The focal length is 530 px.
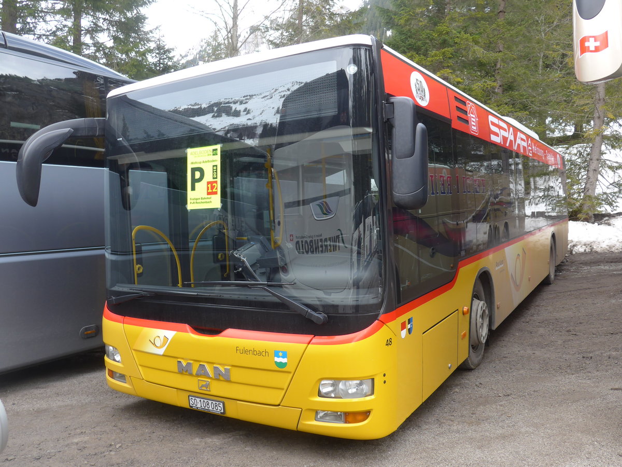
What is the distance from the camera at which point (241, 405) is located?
3600 millimetres

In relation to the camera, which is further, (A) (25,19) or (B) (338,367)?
(A) (25,19)

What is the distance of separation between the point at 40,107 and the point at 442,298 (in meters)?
4.58

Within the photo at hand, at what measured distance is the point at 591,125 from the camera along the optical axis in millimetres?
20547

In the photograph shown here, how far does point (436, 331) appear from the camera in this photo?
4285mm

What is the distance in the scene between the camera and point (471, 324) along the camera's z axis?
534 cm

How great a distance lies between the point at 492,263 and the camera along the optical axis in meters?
6.07

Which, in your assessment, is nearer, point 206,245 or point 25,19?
point 206,245

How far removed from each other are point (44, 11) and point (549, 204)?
52.9 ft

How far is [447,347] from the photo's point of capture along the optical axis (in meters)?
4.54

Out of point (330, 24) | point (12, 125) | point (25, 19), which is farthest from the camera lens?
point (330, 24)

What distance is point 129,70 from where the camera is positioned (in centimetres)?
1792

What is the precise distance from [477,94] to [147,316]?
1784cm

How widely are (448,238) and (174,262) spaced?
2324 mm

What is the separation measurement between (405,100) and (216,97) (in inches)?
52.4

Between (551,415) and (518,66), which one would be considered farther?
(518,66)

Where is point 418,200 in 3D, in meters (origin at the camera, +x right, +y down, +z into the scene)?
(0.64, -0.20, 3.13)

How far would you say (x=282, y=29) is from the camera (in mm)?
18812

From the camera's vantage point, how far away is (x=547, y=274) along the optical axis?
10383 mm

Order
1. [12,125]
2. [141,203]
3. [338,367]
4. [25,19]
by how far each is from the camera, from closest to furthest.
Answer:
[338,367], [141,203], [12,125], [25,19]

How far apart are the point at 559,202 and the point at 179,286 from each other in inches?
428

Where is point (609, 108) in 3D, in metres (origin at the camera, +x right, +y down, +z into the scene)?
(10.69, -4.49, 18.89)

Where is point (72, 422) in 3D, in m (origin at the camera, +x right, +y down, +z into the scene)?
(-2.01, 1.59, 4.44)
